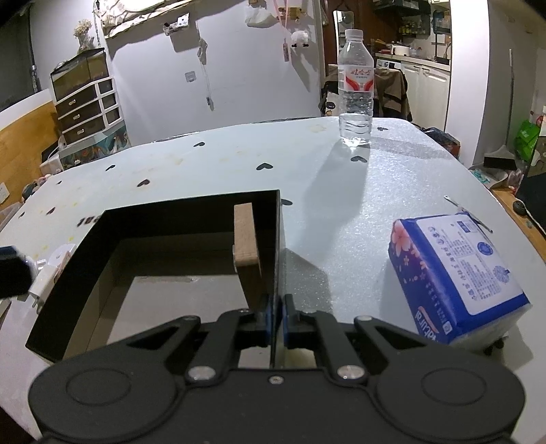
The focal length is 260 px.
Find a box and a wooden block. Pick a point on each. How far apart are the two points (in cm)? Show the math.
Box: at (148, 265), depth: about 25.3 cm
Wooden block: at (245, 248), depth: about 16.2 cm
Offset across the image: about 12.4 cm
Depth offset = 25.3 - 16.2 = 9.1 cm
Total distance = sqrt(offset across the image^2 + depth offset^2) = sqrt(12.4^2 + 9.1^2) = 15.4 cm
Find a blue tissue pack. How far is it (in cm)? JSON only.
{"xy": [465, 299], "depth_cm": 12.9}
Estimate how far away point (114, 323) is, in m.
0.20
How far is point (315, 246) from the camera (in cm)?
25.6
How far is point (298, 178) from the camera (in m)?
0.36
